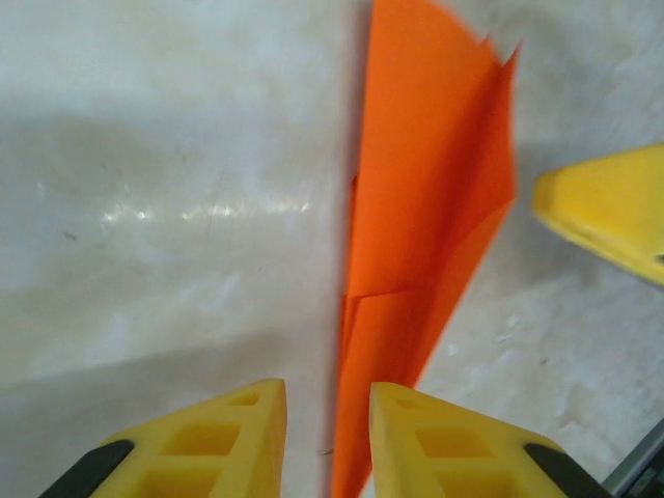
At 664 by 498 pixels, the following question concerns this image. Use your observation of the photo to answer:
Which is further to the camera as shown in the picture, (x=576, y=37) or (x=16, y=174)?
(x=576, y=37)

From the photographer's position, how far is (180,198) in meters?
0.105

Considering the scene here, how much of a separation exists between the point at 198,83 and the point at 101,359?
2.87 inches

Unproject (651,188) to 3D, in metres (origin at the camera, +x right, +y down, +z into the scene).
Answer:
(0.090, -0.018, 0.112)

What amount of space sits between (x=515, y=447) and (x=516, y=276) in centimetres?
15.1

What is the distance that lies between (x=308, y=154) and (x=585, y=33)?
0.652ft

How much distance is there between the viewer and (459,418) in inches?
2.87

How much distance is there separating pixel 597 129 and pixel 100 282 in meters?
0.269

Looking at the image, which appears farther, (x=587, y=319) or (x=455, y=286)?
(x=587, y=319)

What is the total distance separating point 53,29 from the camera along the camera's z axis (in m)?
0.087

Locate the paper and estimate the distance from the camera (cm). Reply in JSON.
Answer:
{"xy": [415, 208], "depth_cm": 14.9}

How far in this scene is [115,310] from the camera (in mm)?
98

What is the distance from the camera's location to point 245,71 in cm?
11.2

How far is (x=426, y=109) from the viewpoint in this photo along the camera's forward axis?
0.483ft

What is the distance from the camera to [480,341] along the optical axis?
0.186 meters

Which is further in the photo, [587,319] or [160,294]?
[587,319]

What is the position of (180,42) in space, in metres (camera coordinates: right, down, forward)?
(-0.036, -0.053, 0.102)

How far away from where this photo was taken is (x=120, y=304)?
9.8cm
